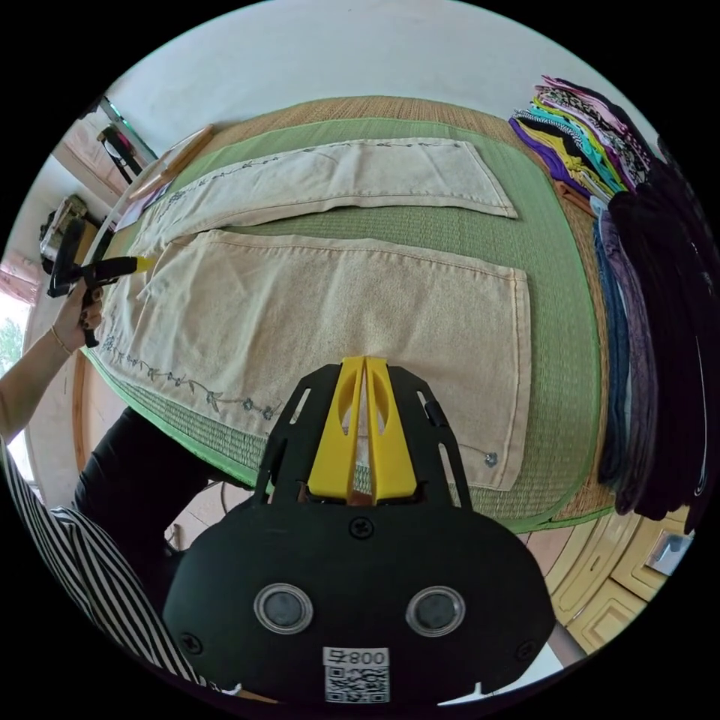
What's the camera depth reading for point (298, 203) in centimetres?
About 27.0cm.
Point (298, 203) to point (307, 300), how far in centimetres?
About 19.2cm.
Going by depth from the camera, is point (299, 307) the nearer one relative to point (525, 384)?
No.
